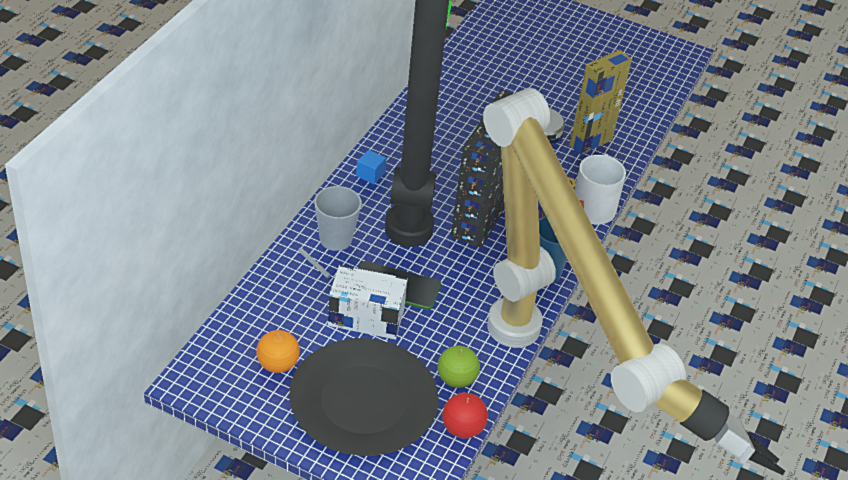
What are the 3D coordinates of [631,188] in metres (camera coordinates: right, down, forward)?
(0.395, -0.098, 2.565)

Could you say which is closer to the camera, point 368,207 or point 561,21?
point 368,207

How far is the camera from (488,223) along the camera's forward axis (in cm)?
239.1

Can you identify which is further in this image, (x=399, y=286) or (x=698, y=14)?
(x=698, y=14)

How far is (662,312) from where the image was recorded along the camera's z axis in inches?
133.69

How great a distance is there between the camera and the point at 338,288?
2.208 meters

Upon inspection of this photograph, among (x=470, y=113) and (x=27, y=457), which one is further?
(x=27, y=457)

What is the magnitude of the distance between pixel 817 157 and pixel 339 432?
2.257 m

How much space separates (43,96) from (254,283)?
1.731 meters

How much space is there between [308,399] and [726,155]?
81.79 inches

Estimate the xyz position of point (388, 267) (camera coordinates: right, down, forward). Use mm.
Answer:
(-62, 48, 2350)

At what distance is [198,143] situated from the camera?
93.38 inches

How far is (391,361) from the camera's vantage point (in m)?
2.197

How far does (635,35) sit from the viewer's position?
9.569 ft

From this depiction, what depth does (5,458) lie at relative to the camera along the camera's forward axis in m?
2.920

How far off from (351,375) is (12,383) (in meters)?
1.211

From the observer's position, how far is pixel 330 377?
2171mm
